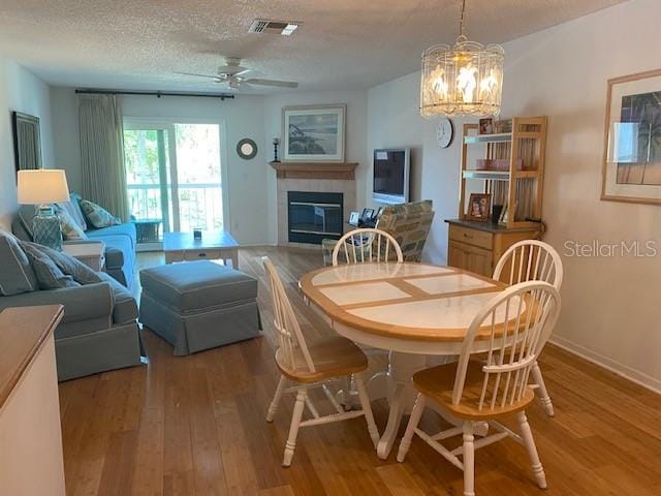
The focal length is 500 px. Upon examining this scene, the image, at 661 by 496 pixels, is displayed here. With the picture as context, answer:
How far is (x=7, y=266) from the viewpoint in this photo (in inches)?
115

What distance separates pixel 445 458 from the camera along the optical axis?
88.6 inches

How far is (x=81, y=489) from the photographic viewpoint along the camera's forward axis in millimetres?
2148

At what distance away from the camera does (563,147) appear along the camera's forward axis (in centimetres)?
372

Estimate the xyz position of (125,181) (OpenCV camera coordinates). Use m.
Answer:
(-3.00, -0.98, 7.37)

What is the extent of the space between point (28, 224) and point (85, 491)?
3.57m

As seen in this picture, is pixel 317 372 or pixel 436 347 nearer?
pixel 436 347

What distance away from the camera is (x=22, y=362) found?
47.2 inches

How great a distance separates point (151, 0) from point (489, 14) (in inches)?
88.9

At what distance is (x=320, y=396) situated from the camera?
2.99m

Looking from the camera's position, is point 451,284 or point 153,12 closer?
point 451,284

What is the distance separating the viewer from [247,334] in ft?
12.8

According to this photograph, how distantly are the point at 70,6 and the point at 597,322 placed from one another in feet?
13.7

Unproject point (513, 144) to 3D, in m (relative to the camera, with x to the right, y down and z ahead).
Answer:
(1.35, -0.76, 3.70)

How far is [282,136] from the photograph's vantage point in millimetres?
7824

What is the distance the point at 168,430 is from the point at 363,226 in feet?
14.0

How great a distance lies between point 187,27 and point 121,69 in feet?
7.11

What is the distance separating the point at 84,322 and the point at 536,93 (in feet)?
12.1

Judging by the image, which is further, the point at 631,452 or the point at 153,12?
the point at 153,12

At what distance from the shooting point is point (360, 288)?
263cm

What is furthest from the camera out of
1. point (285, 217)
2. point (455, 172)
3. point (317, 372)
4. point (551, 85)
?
point (285, 217)

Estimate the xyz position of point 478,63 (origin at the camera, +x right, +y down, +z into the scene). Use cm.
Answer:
(71, -89, 242)

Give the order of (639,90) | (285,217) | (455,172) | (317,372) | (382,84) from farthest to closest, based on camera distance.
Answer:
(285,217)
(382,84)
(455,172)
(639,90)
(317,372)
